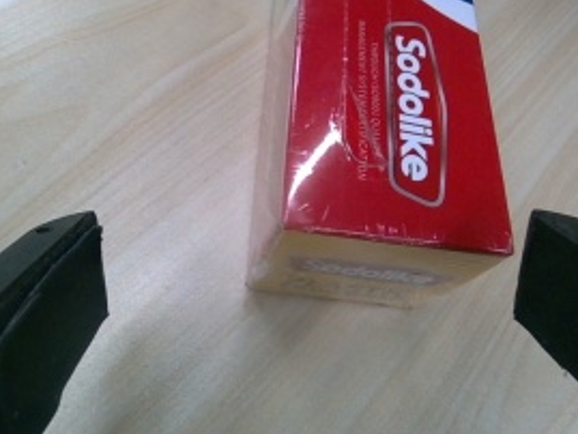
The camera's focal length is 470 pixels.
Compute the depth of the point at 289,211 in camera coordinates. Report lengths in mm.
98 mm
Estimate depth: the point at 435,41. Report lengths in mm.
125 mm
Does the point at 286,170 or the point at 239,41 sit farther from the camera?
the point at 239,41
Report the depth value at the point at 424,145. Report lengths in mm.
111 mm
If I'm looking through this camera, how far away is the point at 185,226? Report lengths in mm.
145 mm
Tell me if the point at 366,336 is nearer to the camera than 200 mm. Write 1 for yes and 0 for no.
1
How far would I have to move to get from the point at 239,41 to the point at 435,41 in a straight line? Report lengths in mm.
82 mm
